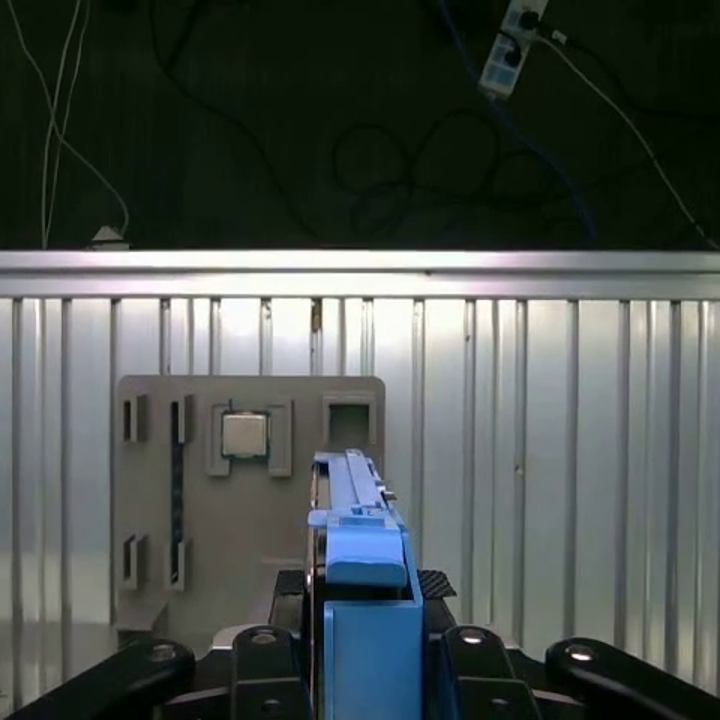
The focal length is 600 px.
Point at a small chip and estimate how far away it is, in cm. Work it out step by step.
Location: (243, 435)
Endpoints: (245, 411), (245, 458)
Apparent size = 458 - 411 = 47 px
Actual size: about 3.5 cm
Depth = focal length * actual size / apparent size = 600 * 3.5 / 47 = 44.7 cm
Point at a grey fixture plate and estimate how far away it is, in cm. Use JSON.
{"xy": [246, 527], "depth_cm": 46.0}
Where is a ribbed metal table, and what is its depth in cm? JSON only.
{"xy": [593, 450], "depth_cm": 46.0}
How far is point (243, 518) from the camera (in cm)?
46.0
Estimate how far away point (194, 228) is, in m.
1.310
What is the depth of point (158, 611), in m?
0.447
